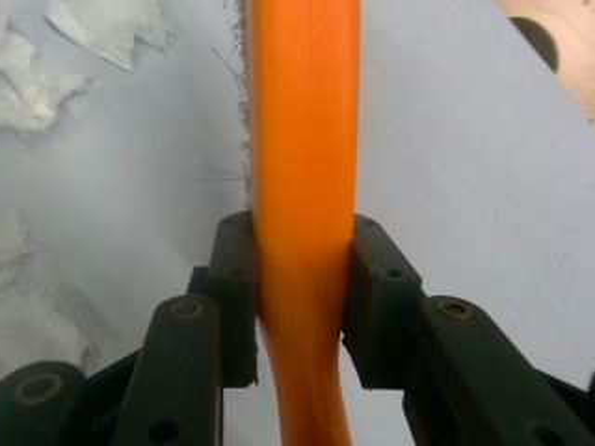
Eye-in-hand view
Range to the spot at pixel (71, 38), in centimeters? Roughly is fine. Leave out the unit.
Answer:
18
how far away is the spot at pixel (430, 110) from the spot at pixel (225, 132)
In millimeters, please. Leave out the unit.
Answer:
110
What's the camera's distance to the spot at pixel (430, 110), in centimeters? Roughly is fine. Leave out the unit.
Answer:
22
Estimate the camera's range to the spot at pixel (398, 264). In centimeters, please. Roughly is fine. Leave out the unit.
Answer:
8
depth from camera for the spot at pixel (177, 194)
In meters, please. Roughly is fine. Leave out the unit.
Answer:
0.19
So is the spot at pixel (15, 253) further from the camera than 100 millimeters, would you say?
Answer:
yes
